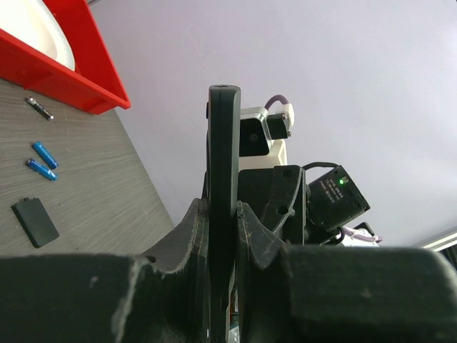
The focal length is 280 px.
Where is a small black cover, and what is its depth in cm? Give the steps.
Position in the image: (33, 218)
Opposite edges: (23, 199), (48, 242)
Size in pixels = √((48 − 23)² + (242 − 199)²) = 50 px
Physical size ≈ 5.7 cm
Depth = focal length × physical size ÷ size in pixels = 280 × 5.7 ÷ 50 = 31.9 cm
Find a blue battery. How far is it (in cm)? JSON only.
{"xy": [38, 146], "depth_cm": 38.4}
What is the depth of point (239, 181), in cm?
25.7
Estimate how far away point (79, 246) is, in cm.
38.4
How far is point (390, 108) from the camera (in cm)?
74.6
